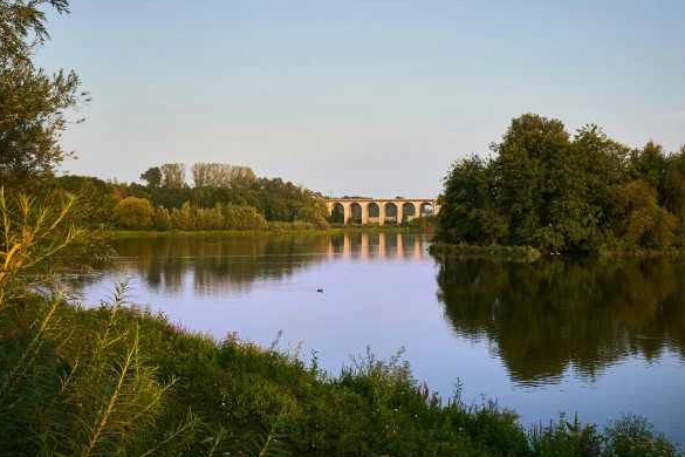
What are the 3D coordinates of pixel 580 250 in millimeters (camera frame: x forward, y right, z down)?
(52121, 19861, 1807)

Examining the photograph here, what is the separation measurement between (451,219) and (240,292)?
3339 centimetres

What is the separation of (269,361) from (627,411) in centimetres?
593

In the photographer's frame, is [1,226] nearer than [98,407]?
No

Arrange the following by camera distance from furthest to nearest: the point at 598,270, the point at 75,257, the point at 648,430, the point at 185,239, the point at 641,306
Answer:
the point at 185,239, the point at 598,270, the point at 641,306, the point at 75,257, the point at 648,430

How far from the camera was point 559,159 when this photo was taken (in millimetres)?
48117

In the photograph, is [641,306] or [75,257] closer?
[75,257]

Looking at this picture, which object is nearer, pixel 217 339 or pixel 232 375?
pixel 232 375

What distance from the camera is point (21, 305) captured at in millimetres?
3150

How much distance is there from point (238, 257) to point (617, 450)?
41.3m

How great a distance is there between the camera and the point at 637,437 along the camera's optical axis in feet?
24.8

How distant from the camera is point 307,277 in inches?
1323

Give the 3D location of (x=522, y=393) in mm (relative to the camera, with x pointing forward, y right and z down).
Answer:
(11328, 3266, 2977)

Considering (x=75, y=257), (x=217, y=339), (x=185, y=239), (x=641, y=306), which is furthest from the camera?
(x=185, y=239)

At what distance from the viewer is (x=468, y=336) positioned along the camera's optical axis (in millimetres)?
16813

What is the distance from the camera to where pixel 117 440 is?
233 cm

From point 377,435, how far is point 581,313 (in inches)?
593

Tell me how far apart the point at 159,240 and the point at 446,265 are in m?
41.6

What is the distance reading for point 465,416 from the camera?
822 centimetres

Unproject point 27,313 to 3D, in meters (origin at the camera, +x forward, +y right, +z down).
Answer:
(2.91, -1.41, 0.38)

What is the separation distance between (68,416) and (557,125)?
176ft

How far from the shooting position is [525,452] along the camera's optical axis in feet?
23.4

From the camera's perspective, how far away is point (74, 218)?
11.1m
